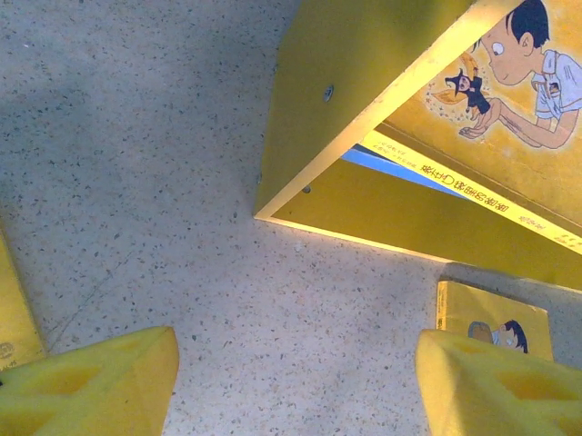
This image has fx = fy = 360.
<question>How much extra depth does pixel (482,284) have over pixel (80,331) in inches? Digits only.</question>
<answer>6.3</answer>
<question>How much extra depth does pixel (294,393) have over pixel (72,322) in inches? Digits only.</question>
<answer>1.7</answer>
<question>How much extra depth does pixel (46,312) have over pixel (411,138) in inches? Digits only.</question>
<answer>1.8</answer>
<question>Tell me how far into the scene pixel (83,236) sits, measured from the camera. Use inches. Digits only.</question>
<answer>10.2</answer>
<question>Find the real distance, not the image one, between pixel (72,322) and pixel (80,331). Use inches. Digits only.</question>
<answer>0.3</answer>
